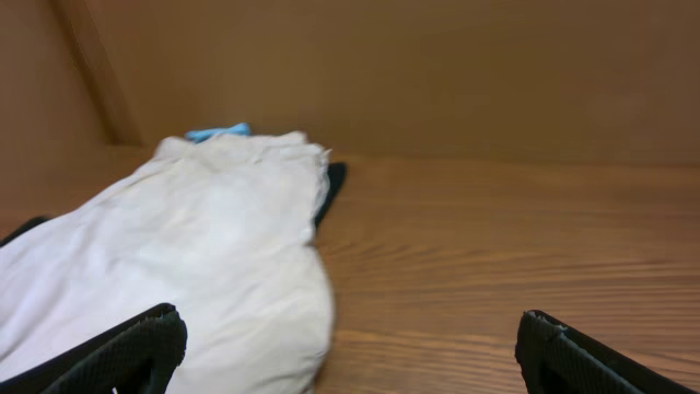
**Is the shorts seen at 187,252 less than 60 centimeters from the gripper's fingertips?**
Yes

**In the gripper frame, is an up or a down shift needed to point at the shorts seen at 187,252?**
Down

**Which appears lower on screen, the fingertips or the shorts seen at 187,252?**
The fingertips

